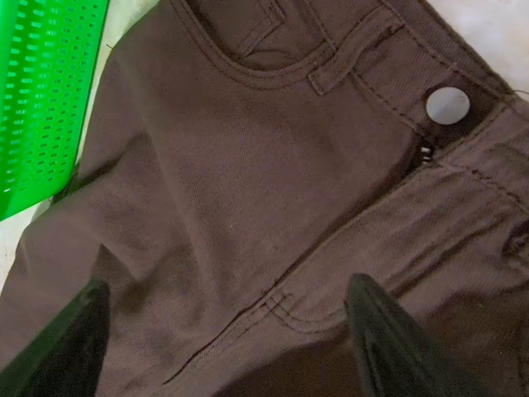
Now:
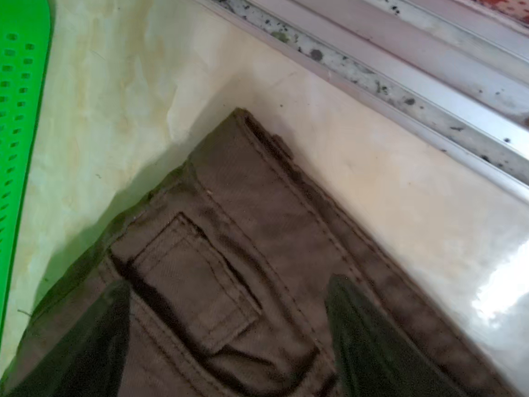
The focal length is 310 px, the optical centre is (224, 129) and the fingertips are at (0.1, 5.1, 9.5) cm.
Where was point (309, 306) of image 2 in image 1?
[321, 4]
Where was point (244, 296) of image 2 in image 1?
[273, 5]
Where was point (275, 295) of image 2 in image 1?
[296, 2]
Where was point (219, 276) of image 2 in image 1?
out of view
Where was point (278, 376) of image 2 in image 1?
[289, 56]
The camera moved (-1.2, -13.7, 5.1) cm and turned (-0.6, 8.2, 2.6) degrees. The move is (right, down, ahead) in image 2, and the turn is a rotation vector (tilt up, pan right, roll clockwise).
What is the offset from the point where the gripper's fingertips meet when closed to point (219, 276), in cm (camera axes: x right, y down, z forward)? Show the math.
In image 1: out of view, so can't triangulate
Depth by eye ≈ 14.4 cm
Right of the camera ≈ -0.3 cm
Down from the camera ≈ 6.4 cm
From the fingertips = (right, down, depth) - fingertips = (-0.3, 6.4, 14.4) - (0.1, 5.1, 9.5) = (-0.4, 1.3, 4.9) cm
If I closed now, would that point be between the fingertips? no
